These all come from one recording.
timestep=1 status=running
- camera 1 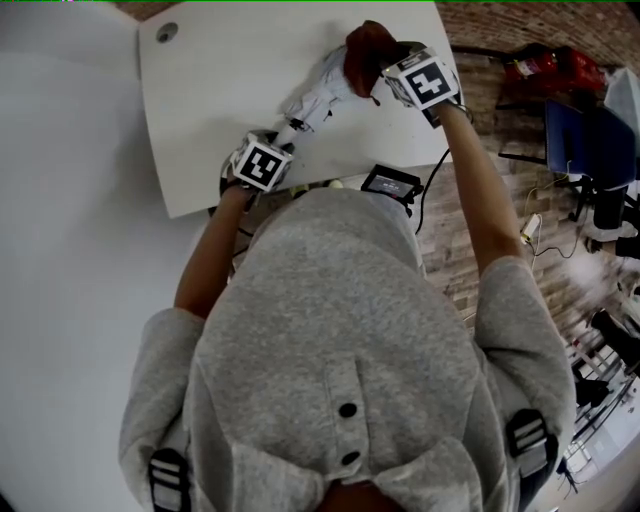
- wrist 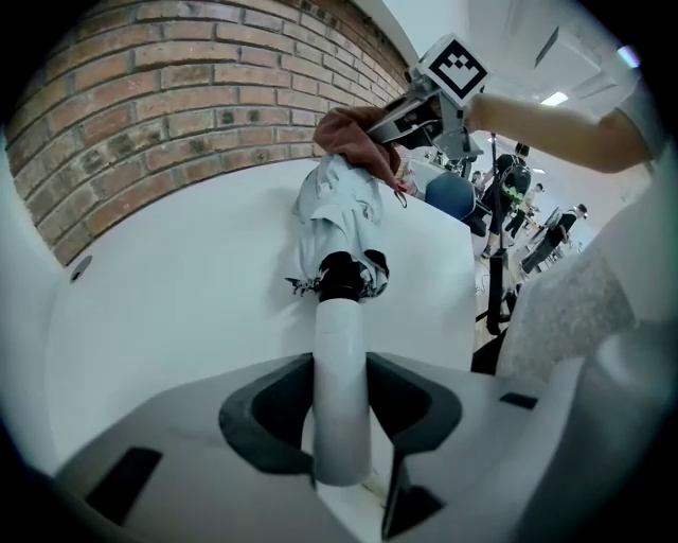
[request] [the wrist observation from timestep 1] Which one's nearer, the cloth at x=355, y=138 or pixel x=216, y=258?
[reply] pixel x=216, y=258
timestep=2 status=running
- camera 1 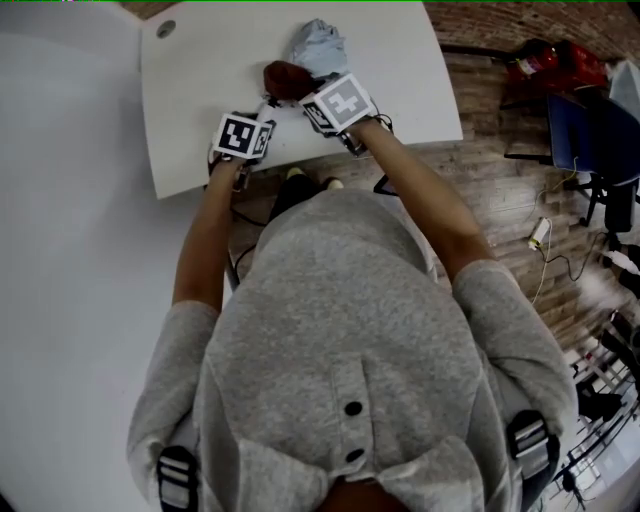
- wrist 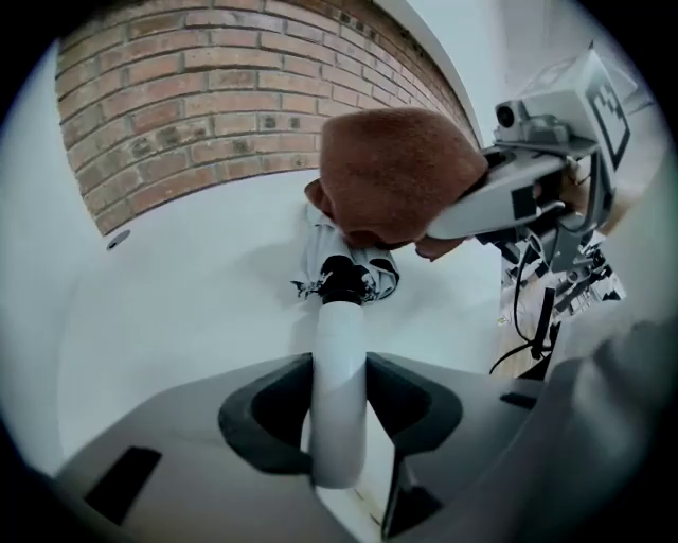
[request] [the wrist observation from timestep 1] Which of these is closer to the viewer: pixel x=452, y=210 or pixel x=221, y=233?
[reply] pixel x=221, y=233
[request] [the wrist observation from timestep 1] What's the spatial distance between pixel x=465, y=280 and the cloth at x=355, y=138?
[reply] about 261 mm
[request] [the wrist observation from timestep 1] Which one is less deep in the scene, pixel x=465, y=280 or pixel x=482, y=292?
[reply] pixel x=465, y=280
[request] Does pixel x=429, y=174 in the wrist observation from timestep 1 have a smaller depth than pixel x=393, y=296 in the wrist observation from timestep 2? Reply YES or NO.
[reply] NO
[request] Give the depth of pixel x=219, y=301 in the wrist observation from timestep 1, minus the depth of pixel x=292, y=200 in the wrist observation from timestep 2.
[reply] -173 mm
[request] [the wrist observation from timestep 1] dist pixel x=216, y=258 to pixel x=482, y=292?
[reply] about 2083 mm
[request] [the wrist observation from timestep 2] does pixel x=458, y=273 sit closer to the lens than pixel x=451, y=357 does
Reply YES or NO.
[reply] NO
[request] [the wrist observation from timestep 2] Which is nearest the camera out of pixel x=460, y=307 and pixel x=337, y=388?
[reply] pixel x=337, y=388
